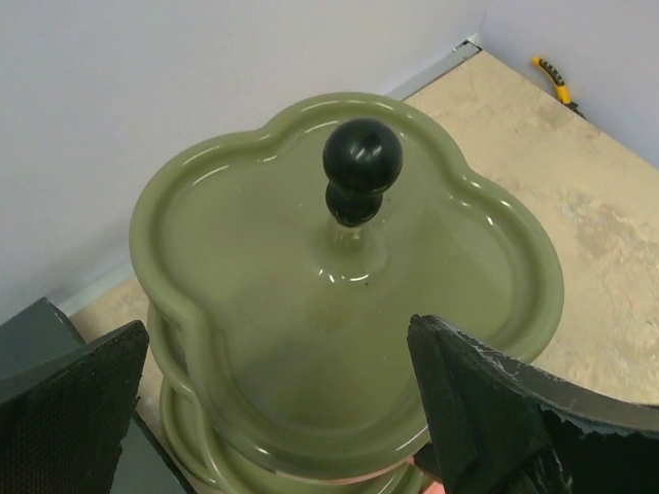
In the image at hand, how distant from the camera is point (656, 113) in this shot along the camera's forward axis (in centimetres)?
60.1

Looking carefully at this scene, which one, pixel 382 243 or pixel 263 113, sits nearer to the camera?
pixel 382 243

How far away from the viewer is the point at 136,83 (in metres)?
0.356

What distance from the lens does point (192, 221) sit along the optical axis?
0.219 metres

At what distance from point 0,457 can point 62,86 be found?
321 mm

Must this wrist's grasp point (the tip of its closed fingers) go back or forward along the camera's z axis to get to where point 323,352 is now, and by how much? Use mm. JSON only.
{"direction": "forward", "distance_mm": 45}

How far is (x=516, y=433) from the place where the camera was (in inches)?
3.19

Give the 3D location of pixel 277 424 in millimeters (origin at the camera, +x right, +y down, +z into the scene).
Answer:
(-21, 70, 173)

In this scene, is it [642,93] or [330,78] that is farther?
[642,93]

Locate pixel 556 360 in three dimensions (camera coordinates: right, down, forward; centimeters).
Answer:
(23.1, 11.6, 45.9)

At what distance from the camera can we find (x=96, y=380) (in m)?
0.106

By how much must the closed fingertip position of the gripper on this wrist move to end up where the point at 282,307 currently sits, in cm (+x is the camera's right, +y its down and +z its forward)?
(-0.7, 0.1, 5.4)

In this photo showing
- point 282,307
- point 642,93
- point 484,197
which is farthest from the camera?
point 642,93

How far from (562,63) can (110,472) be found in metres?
0.745

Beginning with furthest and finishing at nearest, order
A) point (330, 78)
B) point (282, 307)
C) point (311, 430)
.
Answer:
1. point (330, 78)
2. point (282, 307)
3. point (311, 430)

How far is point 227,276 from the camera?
20.6 centimetres

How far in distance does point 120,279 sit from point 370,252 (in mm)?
344

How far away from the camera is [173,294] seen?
7.57 inches

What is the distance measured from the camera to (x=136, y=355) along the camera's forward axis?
133 mm

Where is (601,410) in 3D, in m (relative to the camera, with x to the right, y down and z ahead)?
(0.043, 0.026, 0.071)

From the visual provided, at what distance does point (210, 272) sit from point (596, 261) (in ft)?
1.575

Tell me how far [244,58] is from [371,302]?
0.313m

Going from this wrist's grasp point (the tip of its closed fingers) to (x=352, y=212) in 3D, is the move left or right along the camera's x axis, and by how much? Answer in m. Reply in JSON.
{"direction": "right", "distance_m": 0.024}

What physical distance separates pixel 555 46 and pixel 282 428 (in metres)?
0.691

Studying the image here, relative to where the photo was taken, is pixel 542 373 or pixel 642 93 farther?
pixel 642 93

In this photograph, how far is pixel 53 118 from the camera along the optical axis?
0.325 meters

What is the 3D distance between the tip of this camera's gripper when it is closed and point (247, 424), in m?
0.048
